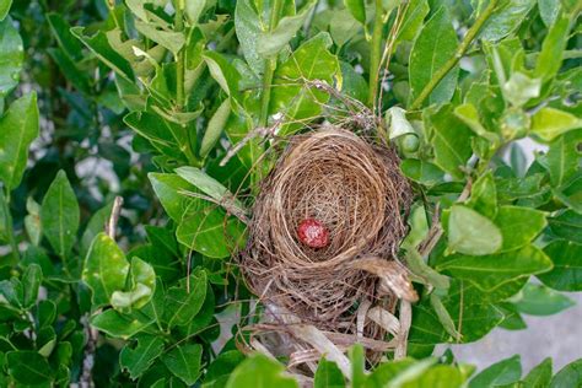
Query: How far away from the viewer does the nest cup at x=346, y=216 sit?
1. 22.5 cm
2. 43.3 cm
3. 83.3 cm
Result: 3. 83.3 cm
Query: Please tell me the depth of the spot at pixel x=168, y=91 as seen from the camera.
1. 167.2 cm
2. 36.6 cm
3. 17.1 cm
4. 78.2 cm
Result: 4. 78.2 cm
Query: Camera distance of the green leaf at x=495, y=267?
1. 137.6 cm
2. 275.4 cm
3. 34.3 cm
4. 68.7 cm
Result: 4. 68.7 cm
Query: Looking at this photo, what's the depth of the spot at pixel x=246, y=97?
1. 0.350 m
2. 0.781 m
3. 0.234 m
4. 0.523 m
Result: 2. 0.781 m
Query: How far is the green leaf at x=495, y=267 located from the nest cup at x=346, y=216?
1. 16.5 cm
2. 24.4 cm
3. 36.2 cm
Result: 1. 16.5 cm
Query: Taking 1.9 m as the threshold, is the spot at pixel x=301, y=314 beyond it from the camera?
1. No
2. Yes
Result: 1. No
